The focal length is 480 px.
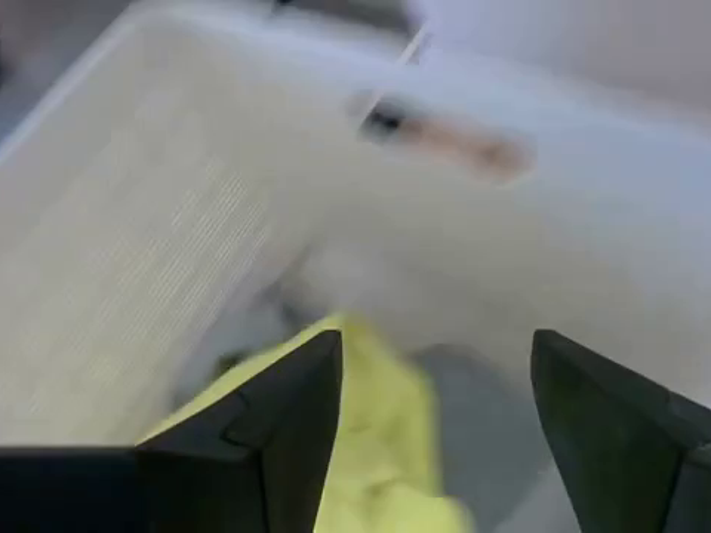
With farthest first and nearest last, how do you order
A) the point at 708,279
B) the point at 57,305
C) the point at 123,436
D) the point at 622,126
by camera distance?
1. the point at 123,436
2. the point at 57,305
3. the point at 708,279
4. the point at 622,126

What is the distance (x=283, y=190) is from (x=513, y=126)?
7.08 inches

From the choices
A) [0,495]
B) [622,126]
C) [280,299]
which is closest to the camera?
[0,495]

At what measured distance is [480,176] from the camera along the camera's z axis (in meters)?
0.202

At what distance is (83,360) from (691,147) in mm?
274

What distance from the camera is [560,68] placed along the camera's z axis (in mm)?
325

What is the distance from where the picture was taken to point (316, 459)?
8.4 centimetres

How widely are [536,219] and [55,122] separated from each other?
200 millimetres

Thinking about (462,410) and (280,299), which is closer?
(462,410)

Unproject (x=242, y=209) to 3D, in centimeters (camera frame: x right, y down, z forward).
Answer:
(-6.8, -3.4, 29.8)

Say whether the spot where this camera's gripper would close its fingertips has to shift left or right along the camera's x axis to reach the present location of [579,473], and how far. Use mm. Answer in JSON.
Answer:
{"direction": "right", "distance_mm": 20}

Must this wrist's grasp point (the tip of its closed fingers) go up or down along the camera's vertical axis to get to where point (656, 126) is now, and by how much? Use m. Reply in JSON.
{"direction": "up", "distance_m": 0.062}

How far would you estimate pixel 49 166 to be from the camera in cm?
20.7

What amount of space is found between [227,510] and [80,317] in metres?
0.225

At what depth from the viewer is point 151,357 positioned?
0.284 m

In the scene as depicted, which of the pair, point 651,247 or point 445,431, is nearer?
point 651,247

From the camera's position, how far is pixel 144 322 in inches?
10.69

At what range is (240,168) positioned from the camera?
287mm

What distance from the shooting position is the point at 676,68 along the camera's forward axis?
27.4 cm

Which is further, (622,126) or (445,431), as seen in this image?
(445,431)

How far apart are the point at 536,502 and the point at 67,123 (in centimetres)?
29.9

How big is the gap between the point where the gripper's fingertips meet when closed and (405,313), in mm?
224

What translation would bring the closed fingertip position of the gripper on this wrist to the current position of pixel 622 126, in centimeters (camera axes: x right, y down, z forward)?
(6.2, -6.3, 3.3)

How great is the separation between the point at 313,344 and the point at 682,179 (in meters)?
0.127

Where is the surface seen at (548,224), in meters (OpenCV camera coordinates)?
(0.083, -0.018, 0.198)

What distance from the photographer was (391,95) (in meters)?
0.198

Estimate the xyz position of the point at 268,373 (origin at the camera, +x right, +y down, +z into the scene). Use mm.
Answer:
(-14, 18, 82)
